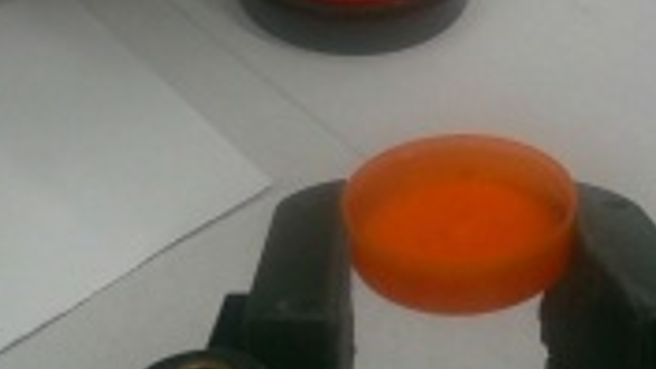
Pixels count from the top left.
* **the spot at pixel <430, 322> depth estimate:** 16.2 cm
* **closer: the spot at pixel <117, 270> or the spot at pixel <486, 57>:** the spot at pixel <117, 270>
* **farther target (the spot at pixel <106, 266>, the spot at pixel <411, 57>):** the spot at pixel <411, 57>
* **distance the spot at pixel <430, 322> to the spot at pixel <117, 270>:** 6.6 cm
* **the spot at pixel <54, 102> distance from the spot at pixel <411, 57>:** 9.3 cm
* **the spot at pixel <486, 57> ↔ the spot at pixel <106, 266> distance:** 11.2 cm
